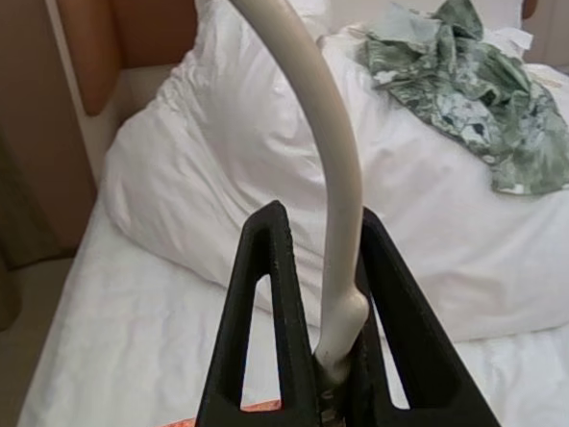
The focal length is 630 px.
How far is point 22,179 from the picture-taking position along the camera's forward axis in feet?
6.707

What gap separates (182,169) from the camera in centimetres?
115.7

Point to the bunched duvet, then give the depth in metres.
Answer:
(504,213), 0.967 metres

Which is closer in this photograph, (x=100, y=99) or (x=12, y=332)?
(x=100, y=99)

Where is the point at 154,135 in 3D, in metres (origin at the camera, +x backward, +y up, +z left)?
(-1.218, 0.150, 0.252)

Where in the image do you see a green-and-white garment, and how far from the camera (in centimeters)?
[475, 87], 98.0 centimeters

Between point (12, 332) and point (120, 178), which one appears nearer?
point (120, 178)

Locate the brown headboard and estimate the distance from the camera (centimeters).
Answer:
(90, 20), 146.7 centimeters

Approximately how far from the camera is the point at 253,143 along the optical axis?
3.306 ft

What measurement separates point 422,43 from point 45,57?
1.218 m

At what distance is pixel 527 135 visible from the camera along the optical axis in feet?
3.191

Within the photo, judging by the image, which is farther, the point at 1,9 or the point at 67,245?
the point at 67,245

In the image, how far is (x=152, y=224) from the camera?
47.71 inches

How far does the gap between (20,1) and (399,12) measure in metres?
1.126

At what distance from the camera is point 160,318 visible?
1109mm

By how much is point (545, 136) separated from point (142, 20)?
1.032 m

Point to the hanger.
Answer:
(327, 101)

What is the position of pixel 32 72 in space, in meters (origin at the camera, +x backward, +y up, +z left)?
(-1.846, 0.414, 0.745)

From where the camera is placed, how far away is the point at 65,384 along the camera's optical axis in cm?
100.1

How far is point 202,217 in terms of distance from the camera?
1136 mm

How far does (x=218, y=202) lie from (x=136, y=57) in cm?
71.2
